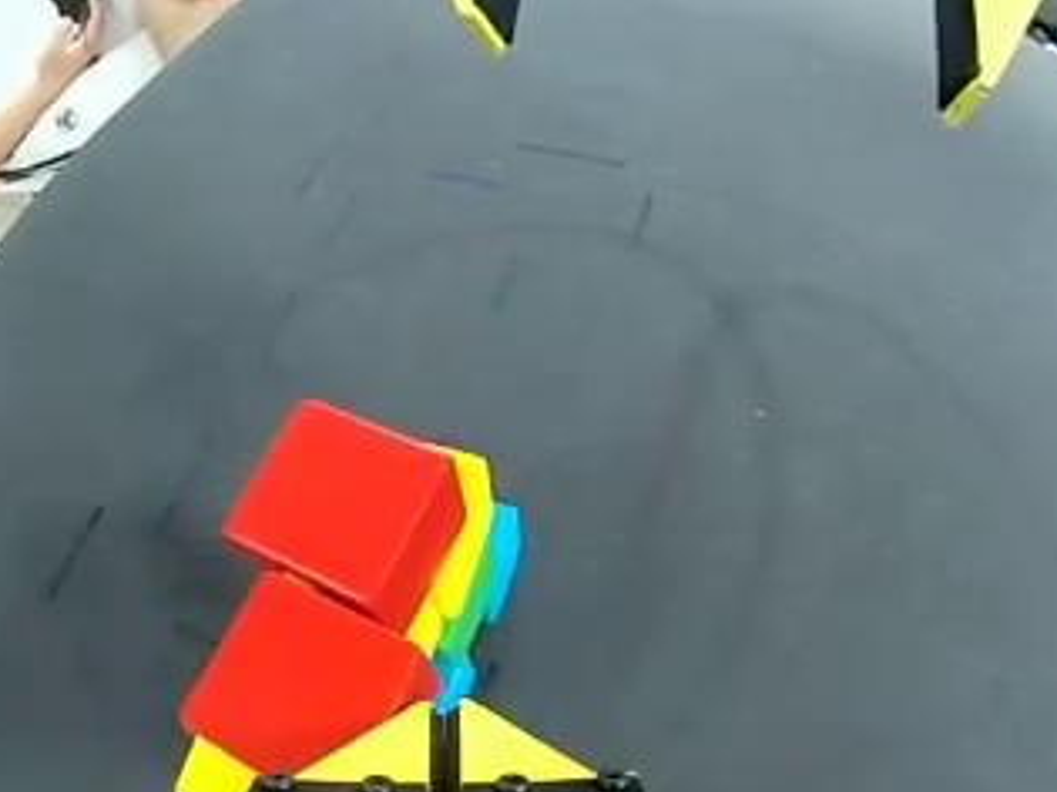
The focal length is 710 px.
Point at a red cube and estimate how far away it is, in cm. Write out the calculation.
Pixel: (354, 508)
Opposite edges: (313, 583), (391, 434)
Apparent size = sqrt((391 - 313)^2 + (583 - 434)^2) = 168 px
Real size: about 2.9 cm
Depth = focal length * real size / apparent size = 710 * 2.9 / 168 = 12.3 cm
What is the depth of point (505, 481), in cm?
24.7
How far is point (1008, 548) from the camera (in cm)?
20.7
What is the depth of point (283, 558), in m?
0.117
